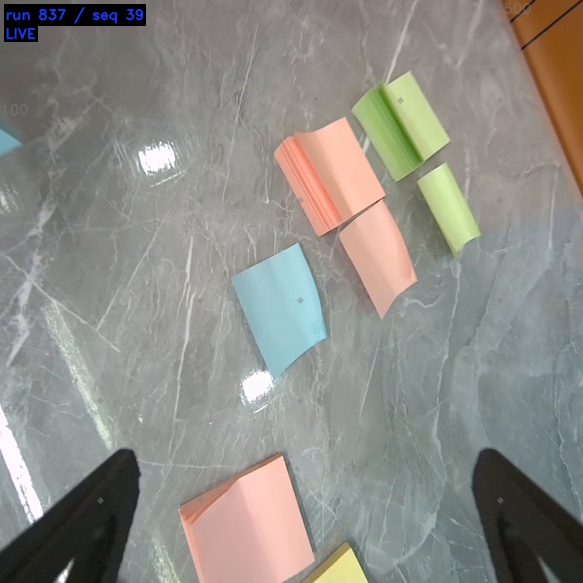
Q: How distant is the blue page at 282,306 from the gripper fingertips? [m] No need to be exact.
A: 0.18m
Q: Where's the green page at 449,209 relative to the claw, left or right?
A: Right
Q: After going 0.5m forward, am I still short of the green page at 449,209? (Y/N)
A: N
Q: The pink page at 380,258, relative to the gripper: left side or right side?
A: Right
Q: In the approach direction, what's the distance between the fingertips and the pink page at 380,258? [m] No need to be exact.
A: 0.22m
